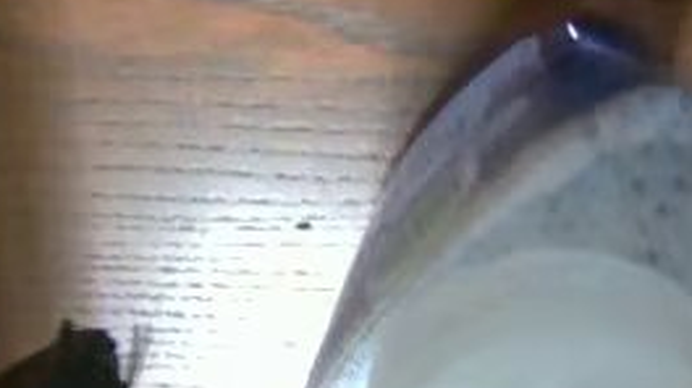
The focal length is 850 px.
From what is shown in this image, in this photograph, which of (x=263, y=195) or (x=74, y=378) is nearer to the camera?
(x=74, y=378)

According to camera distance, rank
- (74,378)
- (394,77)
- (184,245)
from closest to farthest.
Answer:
(74,378) → (394,77) → (184,245)

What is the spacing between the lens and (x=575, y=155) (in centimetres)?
10.2

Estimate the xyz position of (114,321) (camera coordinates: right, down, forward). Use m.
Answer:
(-0.055, 0.030, 0.227)

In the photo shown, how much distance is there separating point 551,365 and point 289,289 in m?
0.136

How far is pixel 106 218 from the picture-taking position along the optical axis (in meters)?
0.219

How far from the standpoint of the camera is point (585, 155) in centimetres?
10.1

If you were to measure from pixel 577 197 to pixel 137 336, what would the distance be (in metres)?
0.153

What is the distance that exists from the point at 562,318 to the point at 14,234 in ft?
0.553

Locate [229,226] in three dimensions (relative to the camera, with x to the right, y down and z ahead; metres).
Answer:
(-0.027, 0.007, 0.214)

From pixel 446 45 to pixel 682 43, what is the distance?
0.179 ft

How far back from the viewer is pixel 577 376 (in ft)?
0.275

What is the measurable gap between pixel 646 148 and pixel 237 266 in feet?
0.444

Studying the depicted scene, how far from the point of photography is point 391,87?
0.198m

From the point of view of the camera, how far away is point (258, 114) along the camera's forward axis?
8.06 inches

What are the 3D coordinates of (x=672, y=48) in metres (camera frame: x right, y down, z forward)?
(0.075, -0.033, 0.184)

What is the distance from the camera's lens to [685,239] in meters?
0.097

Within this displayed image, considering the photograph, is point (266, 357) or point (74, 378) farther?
point (266, 357)

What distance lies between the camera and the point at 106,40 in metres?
0.205

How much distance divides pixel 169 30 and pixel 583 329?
0.142 metres

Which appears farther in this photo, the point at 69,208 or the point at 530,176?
the point at 69,208

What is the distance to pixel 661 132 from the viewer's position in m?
0.098

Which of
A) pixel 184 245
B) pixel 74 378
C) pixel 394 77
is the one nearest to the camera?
pixel 74 378
